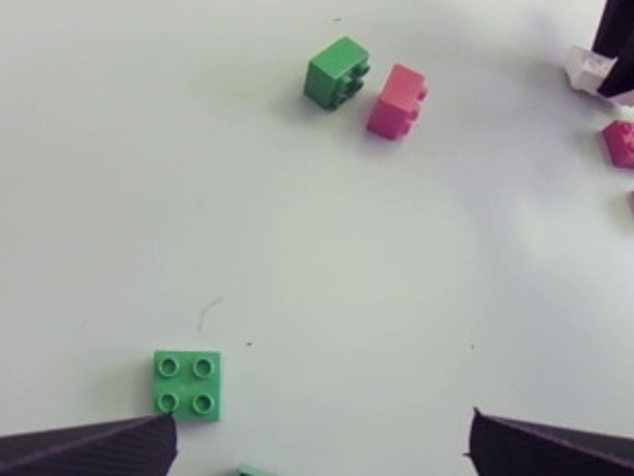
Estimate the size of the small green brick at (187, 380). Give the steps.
Physical size ~ 3.0 cm
Edges: (187, 352), (187, 418)
Apparent size = 418 - 352 = 66 px
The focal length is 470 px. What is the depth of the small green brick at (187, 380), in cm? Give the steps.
Distance from the camera = focal length * physical size / apparent size = 470 * 3.0 / 66 = 21.4 cm
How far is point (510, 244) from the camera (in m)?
0.263
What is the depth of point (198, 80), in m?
0.257
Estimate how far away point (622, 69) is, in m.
0.248
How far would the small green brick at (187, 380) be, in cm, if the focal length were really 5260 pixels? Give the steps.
Distance from the camera = focal length * physical size / apparent size = 5260 * 3.0 / 66 = 239.1 cm
